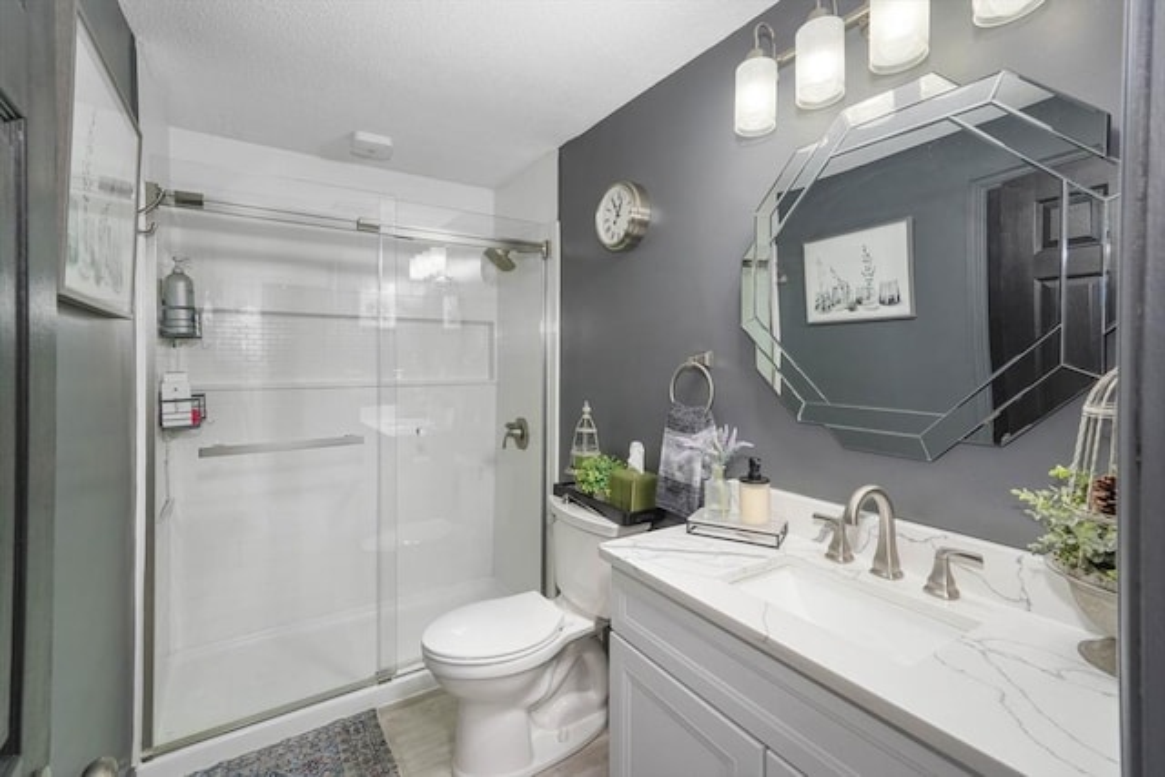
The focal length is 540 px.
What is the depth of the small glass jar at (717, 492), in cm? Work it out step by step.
Edges: (717, 461), (717, 516)
True size ≈ 15.5 cm
Apparent size = 516 - 461 = 55 px
Depth = focal length * true size / apparent size = 540 * 15.5 / 55 = 152.2 cm
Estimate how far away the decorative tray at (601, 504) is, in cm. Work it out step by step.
Edges: (552, 487), (661, 520)
True size ≈ 37.5 cm
Apparent size = sqrt((661 - 552)^2 + (520 - 487)^2) = 114 px
Depth = focal length * true size / apparent size = 540 * 37.5 / 114 = 177.6 cm
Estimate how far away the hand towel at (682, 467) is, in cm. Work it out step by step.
Edges: (692, 406), (675, 515)
True size ≈ 35.1 cm
Apparent size = sqrt((692 - 675)^2 + (515 - 406)^2) = 110 px
Depth = focal length * true size / apparent size = 540 * 35.1 / 110 = 172.3 cm
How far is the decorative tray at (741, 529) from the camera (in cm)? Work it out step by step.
Edges: (686, 519), (786, 535)
True size ≈ 26.5 cm
Apparent size = sqrt((786 - 686)^2 + (535 - 519)^2) = 101 px
Depth = focal length * true size / apparent size = 540 * 26.5 / 101 = 141.7 cm
